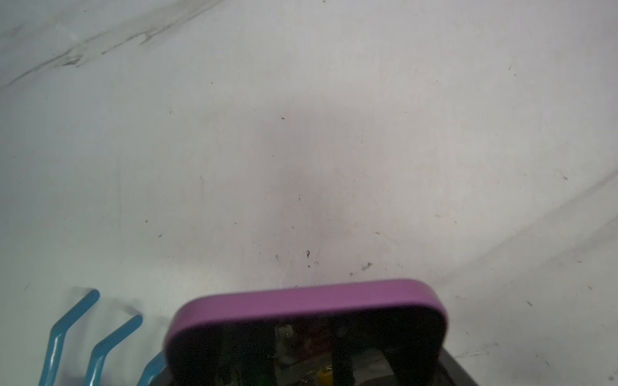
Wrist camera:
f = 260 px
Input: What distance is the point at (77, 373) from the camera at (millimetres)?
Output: 161
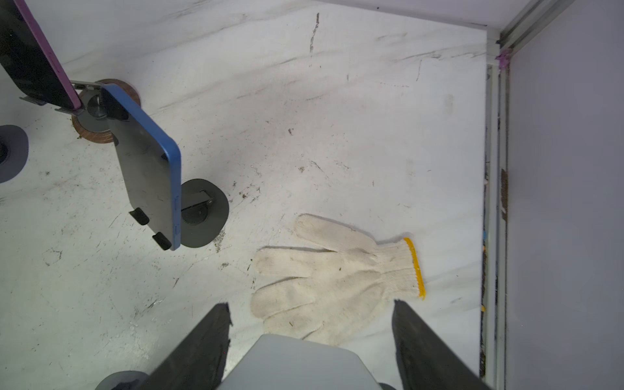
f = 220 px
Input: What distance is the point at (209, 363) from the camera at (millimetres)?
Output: 81
